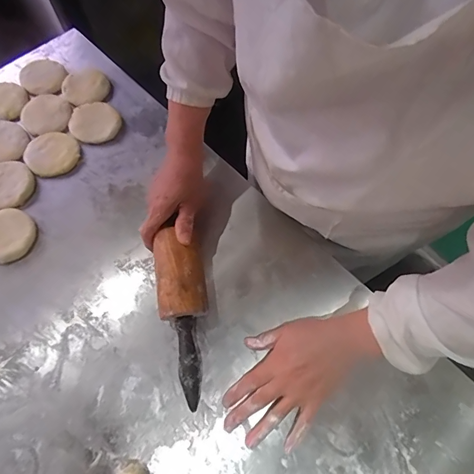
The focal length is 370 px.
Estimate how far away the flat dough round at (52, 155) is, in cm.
62.3
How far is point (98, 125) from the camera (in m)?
0.647
